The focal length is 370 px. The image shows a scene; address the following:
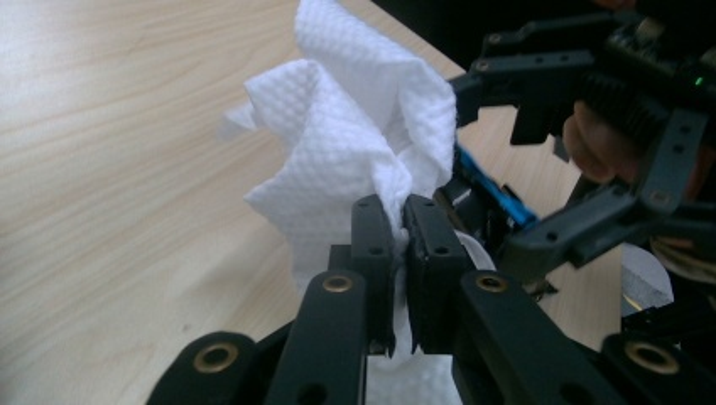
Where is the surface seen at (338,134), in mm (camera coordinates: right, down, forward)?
(-5, -17, 93)

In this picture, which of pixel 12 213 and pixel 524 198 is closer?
pixel 12 213

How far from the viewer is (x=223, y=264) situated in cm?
19.0

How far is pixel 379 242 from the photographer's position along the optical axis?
0.231 feet

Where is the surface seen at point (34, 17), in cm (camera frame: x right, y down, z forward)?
(-20.8, -11.9, 23.5)

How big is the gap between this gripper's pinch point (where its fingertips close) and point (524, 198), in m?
0.27

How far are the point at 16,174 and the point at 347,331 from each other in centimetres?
20.7

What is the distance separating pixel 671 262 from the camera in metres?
0.21

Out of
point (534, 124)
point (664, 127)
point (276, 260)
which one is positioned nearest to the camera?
point (664, 127)

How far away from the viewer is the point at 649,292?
150.5 cm

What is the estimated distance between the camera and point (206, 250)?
7.49 inches

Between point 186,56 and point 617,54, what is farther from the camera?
point 186,56

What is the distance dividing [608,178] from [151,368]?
22.3 cm

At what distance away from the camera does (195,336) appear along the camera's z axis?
0.17 meters

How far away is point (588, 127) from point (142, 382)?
223mm

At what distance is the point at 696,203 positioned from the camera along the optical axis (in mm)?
113

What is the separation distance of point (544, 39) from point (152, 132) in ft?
0.71

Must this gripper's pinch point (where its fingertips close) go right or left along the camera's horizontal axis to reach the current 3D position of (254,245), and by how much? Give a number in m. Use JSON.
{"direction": "left", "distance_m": 0.067}

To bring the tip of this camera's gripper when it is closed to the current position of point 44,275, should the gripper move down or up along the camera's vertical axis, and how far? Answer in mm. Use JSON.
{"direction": "down", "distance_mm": 24}

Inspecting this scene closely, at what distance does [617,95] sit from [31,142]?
276mm

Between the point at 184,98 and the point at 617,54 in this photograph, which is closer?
the point at 617,54

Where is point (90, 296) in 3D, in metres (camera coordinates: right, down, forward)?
(-0.116, 0.041, 0.158)

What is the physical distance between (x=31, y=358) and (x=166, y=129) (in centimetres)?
13.6

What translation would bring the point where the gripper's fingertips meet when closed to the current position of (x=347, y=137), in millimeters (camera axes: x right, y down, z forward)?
(-12, -24, -21)

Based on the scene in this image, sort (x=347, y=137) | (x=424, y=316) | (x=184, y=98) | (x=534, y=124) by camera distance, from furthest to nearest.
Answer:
(x=184, y=98)
(x=534, y=124)
(x=347, y=137)
(x=424, y=316)

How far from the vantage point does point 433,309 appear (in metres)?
0.07

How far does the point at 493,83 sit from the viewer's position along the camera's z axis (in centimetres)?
15.6
